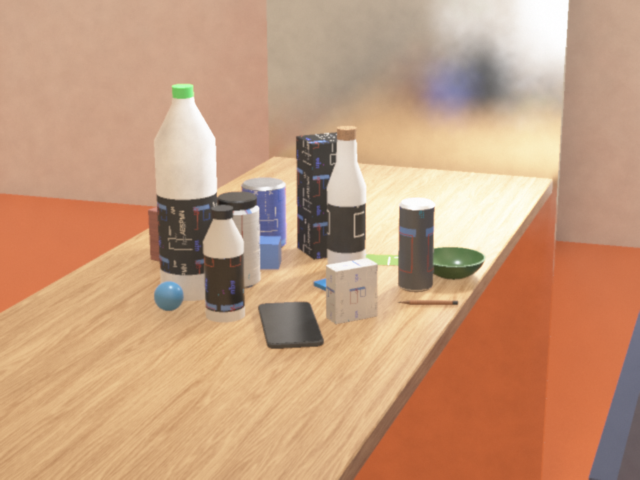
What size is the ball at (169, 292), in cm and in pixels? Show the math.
True size ~ 4.1 cm
Edge pixels: (169, 281), (169, 310)
Size in pixels = 310 - 281 = 29 px
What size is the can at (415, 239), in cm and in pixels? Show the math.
True size ~ 13.9 cm
Edge pixels: (414, 291), (417, 198)
Size in pixels = sqrt((417 - 414)**2 + (291 - 198)**2) = 93 px
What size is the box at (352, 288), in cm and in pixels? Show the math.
True size ~ 8.3 cm
Edge pixels: (352, 261), (352, 320)
Size in pixels = 320 - 261 = 59 px
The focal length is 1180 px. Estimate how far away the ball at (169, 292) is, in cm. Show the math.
Depth = focal length * true size / size in pixels = 1180 * 4.1 / 29 = 166.8 cm
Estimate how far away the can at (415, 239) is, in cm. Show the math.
Depth = focal length * true size / size in pixels = 1180 * 13.9 / 93 = 176.4 cm
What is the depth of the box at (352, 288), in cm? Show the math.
Depth = focal length * true size / size in pixels = 1180 * 8.3 / 59 = 166.0 cm
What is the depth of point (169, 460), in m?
1.266
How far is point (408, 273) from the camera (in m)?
1.760
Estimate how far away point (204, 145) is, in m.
1.682
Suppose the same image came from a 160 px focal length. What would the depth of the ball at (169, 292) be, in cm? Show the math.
Depth = focal length * true size / size in pixels = 160 * 4.1 / 29 = 22.6 cm
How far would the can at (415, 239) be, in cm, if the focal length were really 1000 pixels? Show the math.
Depth = focal length * true size / size in pixels = 1000 * 13.9 / 93 = 149.5 cm
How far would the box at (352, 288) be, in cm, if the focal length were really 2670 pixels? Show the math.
Depth = focal length * true size / size in pixels = 2670 * 8.3 / 59 = 375.6 cm
